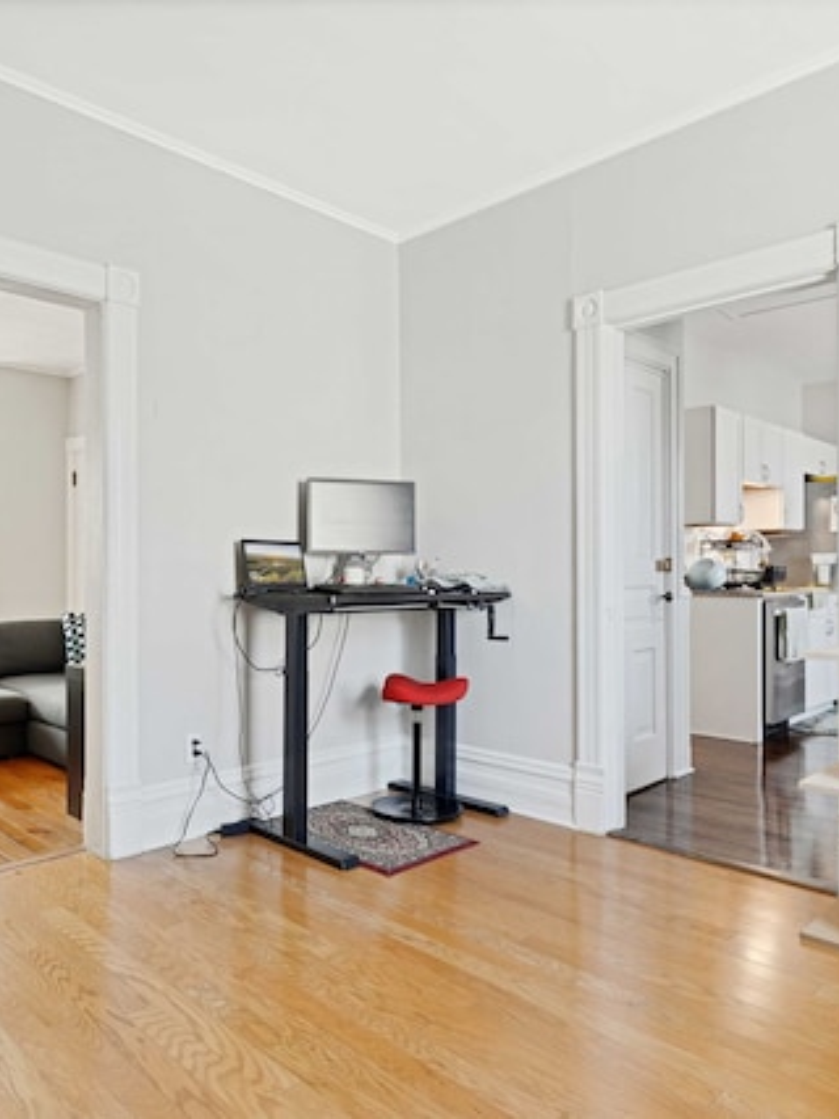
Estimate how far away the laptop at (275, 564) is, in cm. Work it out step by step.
Endpoints: (234, 567), (305, 567)
Real size ≈ 30.8 cm
Size in pixels = 305 − 234 = 71 px
Focal length ≈ 850 px
Depth = focal length × real size / size in pixels = 850 × 30.8 / 71 = 368.7 cm
